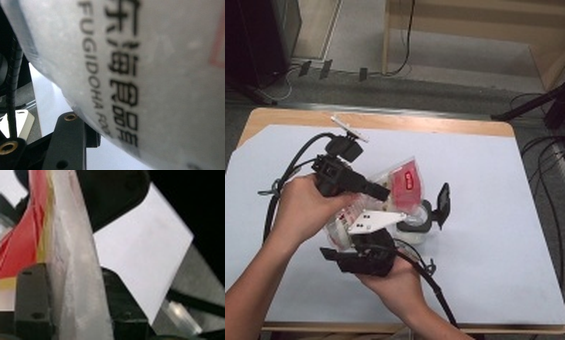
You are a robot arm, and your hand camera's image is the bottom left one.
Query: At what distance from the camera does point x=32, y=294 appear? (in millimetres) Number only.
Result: 93
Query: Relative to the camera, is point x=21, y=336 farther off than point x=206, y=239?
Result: No
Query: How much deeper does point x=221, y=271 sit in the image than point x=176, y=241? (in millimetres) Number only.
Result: 942
